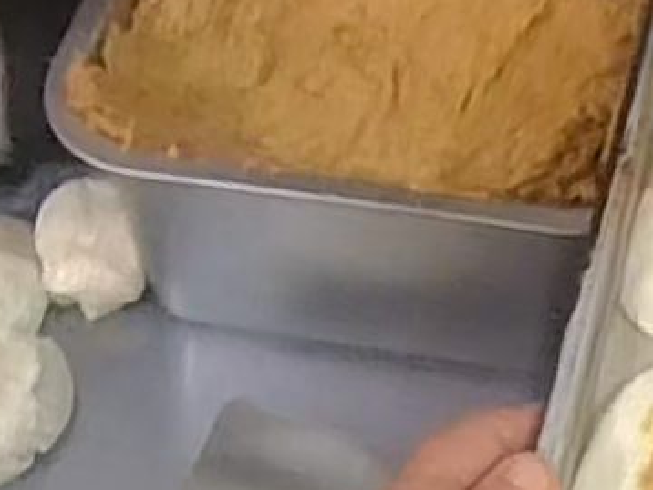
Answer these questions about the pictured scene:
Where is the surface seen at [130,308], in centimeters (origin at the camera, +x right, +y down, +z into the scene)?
(-9.8, 3.2, 64.4)

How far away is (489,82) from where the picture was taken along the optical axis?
21.49 inches

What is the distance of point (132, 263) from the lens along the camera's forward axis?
61.7 cm

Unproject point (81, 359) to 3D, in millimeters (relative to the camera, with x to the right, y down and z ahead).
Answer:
(-121, 57, 639)

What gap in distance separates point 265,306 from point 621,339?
24.1 cm

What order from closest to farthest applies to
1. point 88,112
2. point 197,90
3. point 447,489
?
1. point 447,489
2. point 88,112
3. point 197,90

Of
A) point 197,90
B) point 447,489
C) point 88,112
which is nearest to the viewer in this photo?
point 447,489

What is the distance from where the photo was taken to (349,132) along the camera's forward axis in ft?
1.825

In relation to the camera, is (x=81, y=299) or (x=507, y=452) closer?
(x=507, y=452)

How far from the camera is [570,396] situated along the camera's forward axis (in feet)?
1.201

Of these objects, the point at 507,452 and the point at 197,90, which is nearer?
the point at 507,452

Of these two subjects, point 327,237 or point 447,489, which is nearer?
point 447,489

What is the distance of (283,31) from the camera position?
58.0 centimetres

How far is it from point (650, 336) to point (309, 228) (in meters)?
0.211

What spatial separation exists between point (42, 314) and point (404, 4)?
0.234 metres

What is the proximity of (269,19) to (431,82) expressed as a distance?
0.085m

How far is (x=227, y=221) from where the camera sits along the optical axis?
0.583 metres

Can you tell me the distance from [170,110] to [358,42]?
3.58 inches

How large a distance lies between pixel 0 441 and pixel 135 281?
102 millimetres

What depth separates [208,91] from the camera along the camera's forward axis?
569 mm

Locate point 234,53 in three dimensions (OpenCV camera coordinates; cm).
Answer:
(-4.2, -8.8, 57.7)

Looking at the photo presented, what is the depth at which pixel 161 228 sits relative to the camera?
0.590 meters

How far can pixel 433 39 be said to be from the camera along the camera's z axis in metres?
0.562
